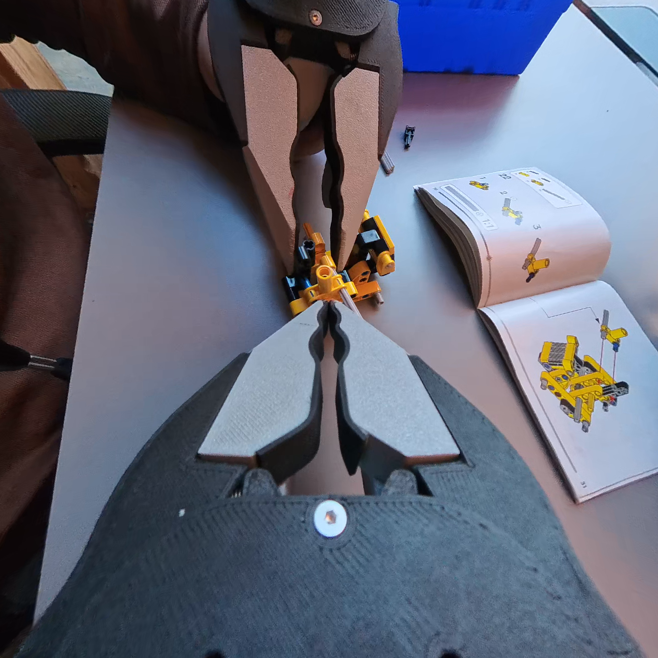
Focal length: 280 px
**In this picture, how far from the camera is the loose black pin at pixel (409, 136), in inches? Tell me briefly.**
The z-distance from the camera to the loose black pin at pixel (409, 136) is 9.9 in.

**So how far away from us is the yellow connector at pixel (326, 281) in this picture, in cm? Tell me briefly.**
The estimated depth of the yellow connector at pixel (326, 281) from the camera is 13.7 cm.

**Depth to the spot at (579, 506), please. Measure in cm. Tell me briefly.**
The estimated depth of the spot at (579, 506) from the camera is 14.9 cm.

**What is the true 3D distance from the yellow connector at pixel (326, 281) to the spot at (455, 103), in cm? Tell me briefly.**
Between the yellow connector at pixel (326, 281) and the spot at (455, 103), the distance is 28.5 cm.

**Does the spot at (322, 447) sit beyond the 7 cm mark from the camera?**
Yes.

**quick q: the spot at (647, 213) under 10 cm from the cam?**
No.

